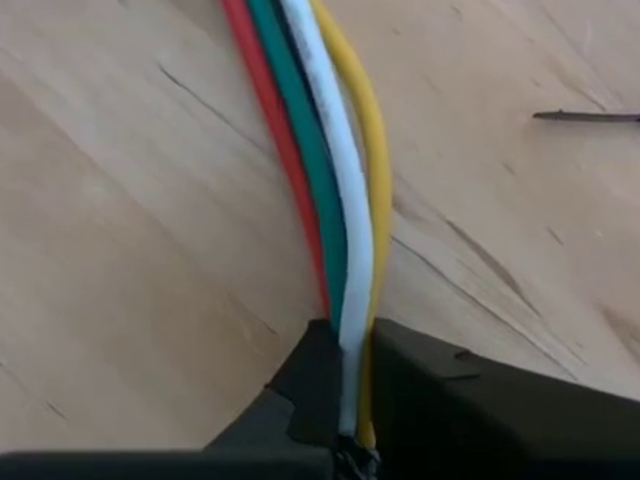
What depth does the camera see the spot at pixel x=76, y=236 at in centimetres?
Approximately 9.2 cm
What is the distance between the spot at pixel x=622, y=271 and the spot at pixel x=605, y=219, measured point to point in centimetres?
Approximately 1.2 cm
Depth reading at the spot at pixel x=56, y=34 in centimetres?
Approximately 8.9 cm
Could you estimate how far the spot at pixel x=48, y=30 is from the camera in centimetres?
Approximately 8.9 cm
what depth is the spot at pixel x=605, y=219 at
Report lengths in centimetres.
Approximately 10.7 cm
